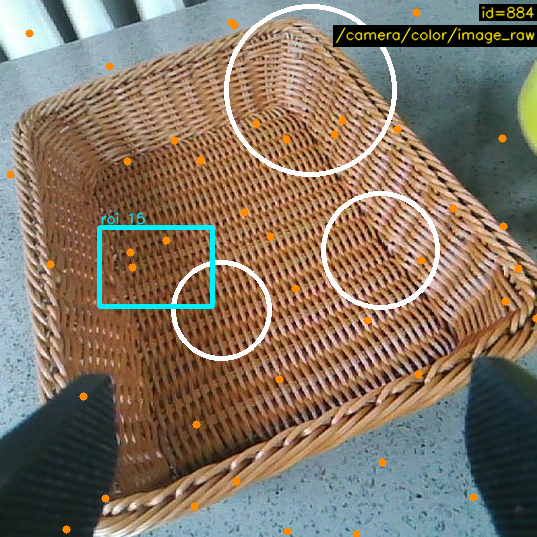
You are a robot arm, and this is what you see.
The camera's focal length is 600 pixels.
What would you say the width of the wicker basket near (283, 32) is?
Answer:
240 mm
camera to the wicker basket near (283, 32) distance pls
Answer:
471 mm
